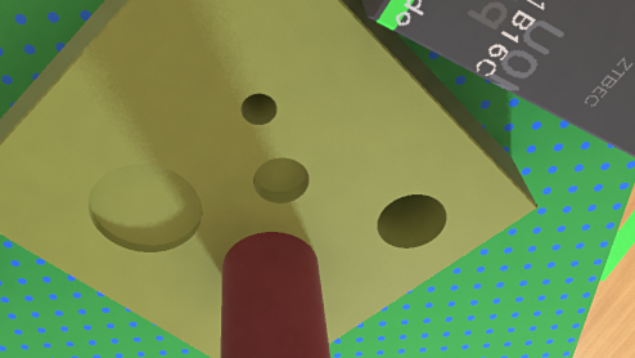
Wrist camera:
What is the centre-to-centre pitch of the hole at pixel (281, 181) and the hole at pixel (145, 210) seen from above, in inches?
1.6
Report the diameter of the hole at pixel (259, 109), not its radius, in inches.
0.4
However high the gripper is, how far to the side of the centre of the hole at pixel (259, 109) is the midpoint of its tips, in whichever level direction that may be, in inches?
0.8
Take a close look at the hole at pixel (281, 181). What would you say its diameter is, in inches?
0.6
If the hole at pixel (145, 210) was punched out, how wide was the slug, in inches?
1.3
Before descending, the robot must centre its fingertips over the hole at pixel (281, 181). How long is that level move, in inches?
0.3
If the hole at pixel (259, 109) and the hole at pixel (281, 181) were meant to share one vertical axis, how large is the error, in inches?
1.0
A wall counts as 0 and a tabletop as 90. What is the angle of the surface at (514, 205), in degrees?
90
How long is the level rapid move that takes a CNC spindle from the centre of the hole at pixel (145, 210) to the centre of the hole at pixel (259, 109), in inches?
1.8
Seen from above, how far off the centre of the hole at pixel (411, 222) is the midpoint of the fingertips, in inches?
2.0
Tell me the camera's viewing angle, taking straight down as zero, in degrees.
37
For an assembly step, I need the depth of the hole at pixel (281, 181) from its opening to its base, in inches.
0.2
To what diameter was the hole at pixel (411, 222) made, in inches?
0.8
